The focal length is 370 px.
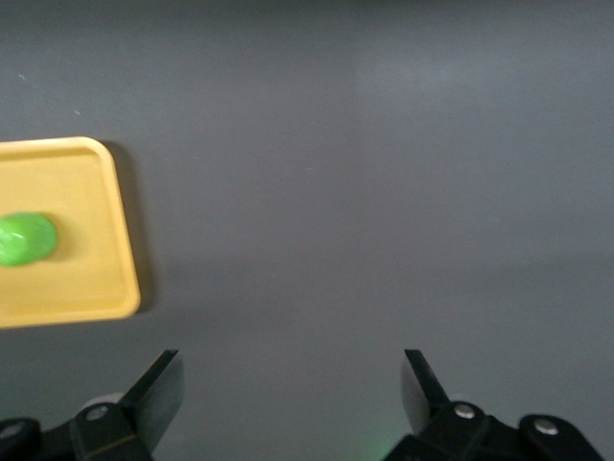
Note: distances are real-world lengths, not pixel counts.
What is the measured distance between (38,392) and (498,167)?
2.669ft

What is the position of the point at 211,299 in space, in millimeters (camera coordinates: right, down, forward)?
(-153, 105, 579)

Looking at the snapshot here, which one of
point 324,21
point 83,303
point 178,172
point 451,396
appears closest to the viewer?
point 324,21

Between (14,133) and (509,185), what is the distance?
71.7 cm

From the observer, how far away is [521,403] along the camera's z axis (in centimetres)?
63.9

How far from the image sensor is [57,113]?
51.1 centimetres

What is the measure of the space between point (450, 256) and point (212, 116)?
411 mm

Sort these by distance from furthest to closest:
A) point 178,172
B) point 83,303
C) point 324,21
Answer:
point 83,303 → point 178,172 → point 324,21

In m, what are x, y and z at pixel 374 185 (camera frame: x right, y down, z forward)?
(0.096, -0.068, 0.546)

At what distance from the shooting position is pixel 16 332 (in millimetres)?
583

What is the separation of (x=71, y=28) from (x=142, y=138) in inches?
6.43

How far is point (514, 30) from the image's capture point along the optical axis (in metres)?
0.504

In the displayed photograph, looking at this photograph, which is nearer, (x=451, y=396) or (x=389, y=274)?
(x=389, y=274)

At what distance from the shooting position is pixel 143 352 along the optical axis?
23.52 inches

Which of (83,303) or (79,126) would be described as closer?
(79,126)

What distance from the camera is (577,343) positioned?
615mm

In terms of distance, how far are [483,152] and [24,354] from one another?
2.562ft

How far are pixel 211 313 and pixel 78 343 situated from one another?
8.76 inches

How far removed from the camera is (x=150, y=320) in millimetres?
585

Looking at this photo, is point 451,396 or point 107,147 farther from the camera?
point 451,396

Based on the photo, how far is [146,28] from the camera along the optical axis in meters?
0.490

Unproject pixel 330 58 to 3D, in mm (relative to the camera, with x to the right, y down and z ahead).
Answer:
(29, -237, 505)

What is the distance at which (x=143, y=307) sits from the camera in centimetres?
58.0
